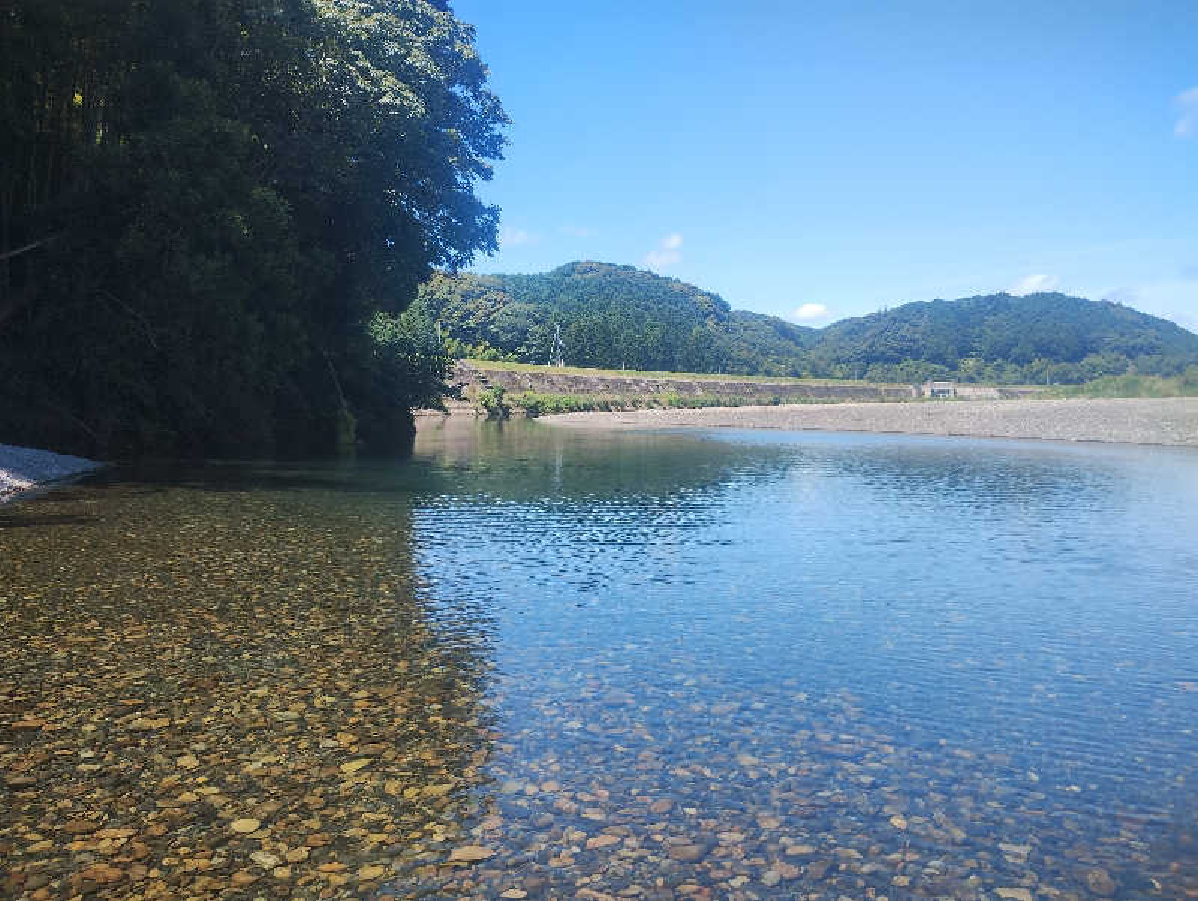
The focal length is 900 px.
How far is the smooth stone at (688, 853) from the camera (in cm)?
532.8
